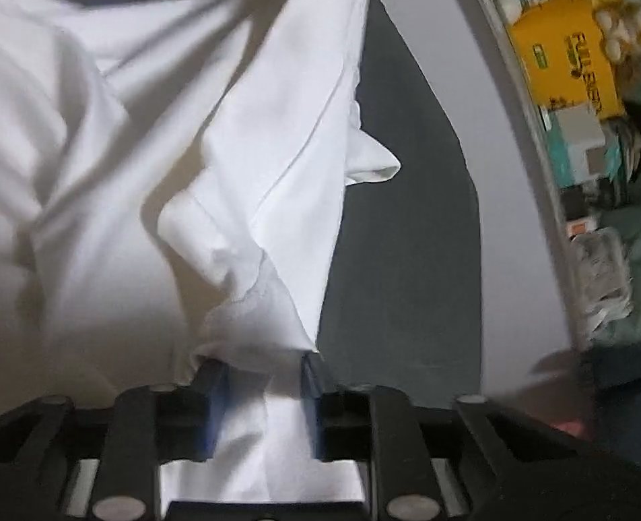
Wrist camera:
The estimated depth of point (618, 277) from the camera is 51.5 in.
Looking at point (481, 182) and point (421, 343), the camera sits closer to point (421, 343).
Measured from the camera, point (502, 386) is 67.9 in away.
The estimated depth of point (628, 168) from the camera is 55.4 in.
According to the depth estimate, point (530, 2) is 41.7 in from the camera.
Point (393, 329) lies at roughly 18.2 in from the camera.
